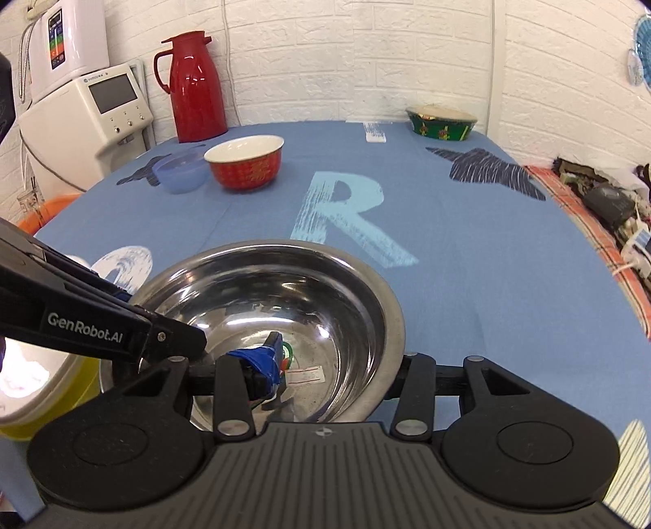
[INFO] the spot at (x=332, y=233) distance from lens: 30 cm.
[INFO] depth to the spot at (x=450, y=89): 62 cm.
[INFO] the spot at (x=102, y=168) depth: 63 cm.
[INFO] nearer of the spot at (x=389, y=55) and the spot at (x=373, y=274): The spot at (x=373, y=274).
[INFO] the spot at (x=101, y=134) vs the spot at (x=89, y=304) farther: The spot at (x=101, y=134).
